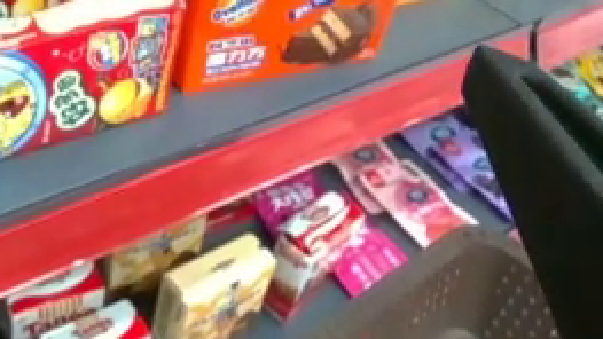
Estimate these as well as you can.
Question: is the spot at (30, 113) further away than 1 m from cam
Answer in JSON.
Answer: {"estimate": false}

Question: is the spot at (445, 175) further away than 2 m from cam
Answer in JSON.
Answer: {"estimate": false}

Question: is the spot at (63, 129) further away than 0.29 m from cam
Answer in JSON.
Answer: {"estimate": true}

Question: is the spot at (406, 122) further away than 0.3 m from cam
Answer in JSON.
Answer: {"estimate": true}

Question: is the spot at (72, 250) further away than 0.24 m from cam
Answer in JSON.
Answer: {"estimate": true}

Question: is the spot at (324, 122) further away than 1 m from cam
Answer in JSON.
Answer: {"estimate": false}

